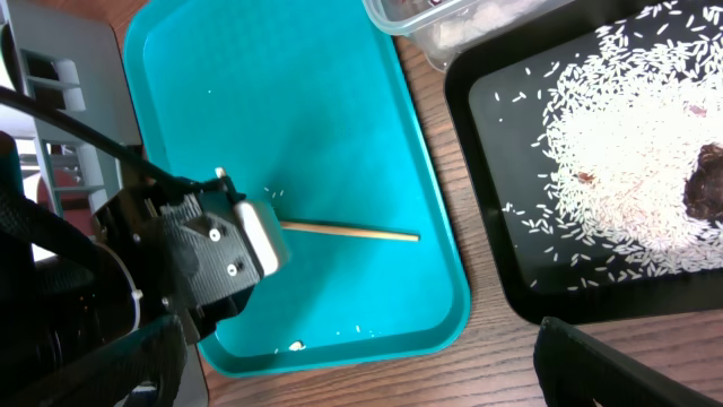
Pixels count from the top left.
1. My hand camera: how far up or down to the teal serving tray at pixel (269,92) from my aim? Reply in plain English.
Viewed through the wrist-mounted camera, the teal serving tray at pixel (269,92) is displaced vertically from the gripper's boresight by 21 millimetres up.
2. Is the pointing axis of your fingers within 50 millimetres of the black tray at pixel (505,165)? (Y/N)
N.
3. Tell me whether the teal serving tray at pixel (269,92) sits left of the fingers. (Y/N)
Y.
4. how far do the fingers have to go forward to get to the teal serving tray at pixel (269,92)
Reply in plain English.
The fingertips would draw even with the teal serving tray at pixel (269,92) after a forward move of 292 millimetres.
5. what depth is the black tray at pixel (505,165) at
Reply in plain English.
The black tray at pixel (505,165) sits 269 millimetres from the camera.
